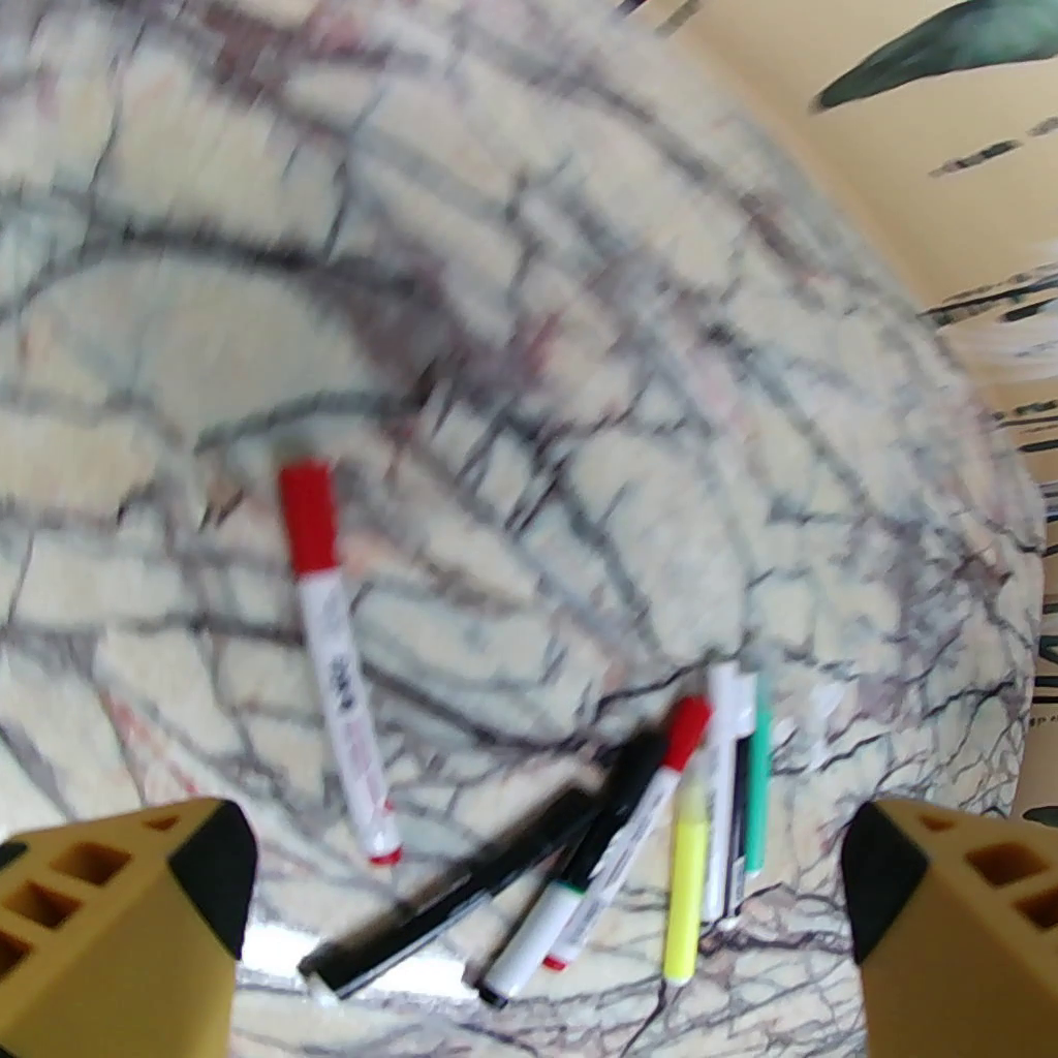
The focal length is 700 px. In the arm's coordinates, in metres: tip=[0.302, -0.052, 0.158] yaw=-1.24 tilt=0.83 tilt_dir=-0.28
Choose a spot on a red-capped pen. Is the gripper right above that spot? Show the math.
Red-capped pen: at (330, 650)
Going straight down, the gripper lands at: (282, 707)
Offset right in the image ≈ 0.014 m
Offset up in the image ≈ 0.020 m
Image right, in the arm's axes = (cos(yaw), sin(yaw)) = (cos(-1.24), sin(-1.24)) = (0.325, -0.946)
Image up, in the arm's axes = (-sin(yaw), cos(yaw)) = (0.946, 0.325)
Move = offset right * image right + offset up * image up = 0.014 * (0.325, -0.946) + 0.020 * (0.946, 0.325) = (0.023, -0.007) m
Goal = tip + move = (0.302, -0.052) + (0.023, -0.007) = (0.325, -0.059) m
Distance to move = sqrt(0.023^2 + (-0.007)^2) = 0.024 m
Lined up (within 0.02 m)? 0.024 >= 0.02, so no
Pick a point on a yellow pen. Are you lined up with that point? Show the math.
Yellow pen: at (683, 894)
Going straight down, the gripper lands at: (282, 707)
Offset right in the image ≈ 0.182 m
Offset up in the image ≈ -0.106 m
Image right, in the arm's axes = (cos(yaw), sin(yaw)) = (cos(-1.24), sin(-1.24)) = (0.325, -0.946)
Image up, in the arm's axes = (-sin(yaw), cos(yaw)) = (0.946, 0.325)
Move = offset right * image right + offset up * image up = 0.182 * (0.325, -0.946) + (-0.106) * (0.946, 0.325) = (-0.041, -0.207) m
Goal = tip + move = (0.302, -0.052) + (-0.041, -0.207) = (0.261, -0.259) m
Distance to move = sqrt((-0.041)^2 + (-0.207)^2) = 0.211 m
Lined up (within 0.02 m)? 0.211 >= 0.02, so no
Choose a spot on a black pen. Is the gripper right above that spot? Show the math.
Black pen: at (449, 899)
Going straight down, the gripper lands at: (282, 707)
Offset right in the image ≈ 0.058 m
Offset up in the image ≈ -0.077 m
Image right, in the arm's axes = (cos(yaw), sin(yaw)) = (cos(-1.24), sin(-1.24)) = (0.325, -0.946)
Image up, in the arm's axes = (-sin(yaw), cos(yaw)) = (0.946, 0.325)
Move = offset right * image right + offset up * image up = 0.058 * (0.325, -0.946) + (-0.077) * (0.946, 0.325) = (-0.054, -0.080) m
Goal = tip + move = (0.302, -0.052) + (-0.054, -0.080) = (0.248, -0.132) m
Distance to move = sqrt((-0.054)^2 + (-0.080)^2) = 0.097 m
Lined up (within 0.02 m)? 0.097 >= 0.02, so no
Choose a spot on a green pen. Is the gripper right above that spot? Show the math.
Green pen: at (758, 774)
Going straight down, the gripper lands at: (282, 707)
Offset right in the image ≈ 0.232 m
Offset up in the image ≈ -0.050 m
Image right, in the arm's axes = (cos(yaw), sin(yaw)) = (cos(-1.24), sin(-1.24)) = (0.325, -0.946)
Image up, in the arm's axes = (-sin(yaw), cos(yaw)) = (0.946, 0.325)
Move = offset right * image right + offset up * image up = 0.232 * (0.325, -0.946) + (-0.050) * (0.946, 0.325) = (0.028, -0.236) m
Goal = tip + move = (0.302, -0.052) + (0.028, -0.236) = (0.330, -0.288) m
Distance to move = sqrt(0.028^2 + (-0.236)^2) = 0.238 m
Lined up (within 0.02 m)? 0.238 >= 0.02, so no
